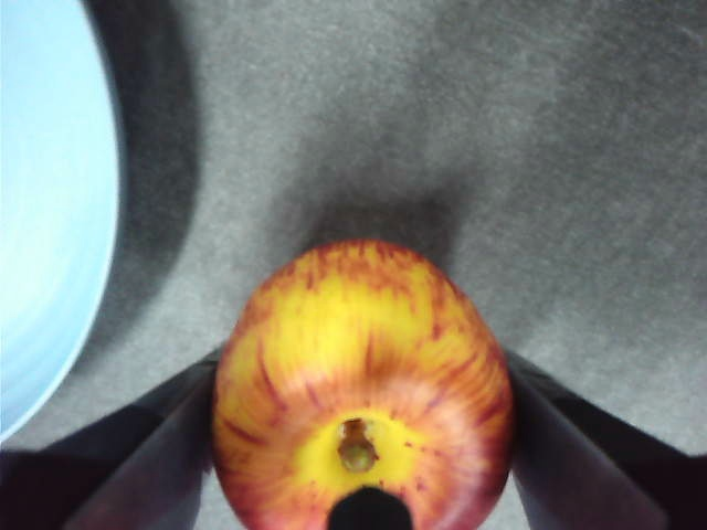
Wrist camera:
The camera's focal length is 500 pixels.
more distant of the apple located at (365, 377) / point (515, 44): point (515, 44)
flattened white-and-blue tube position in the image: flattened white-and-blue tube not visible
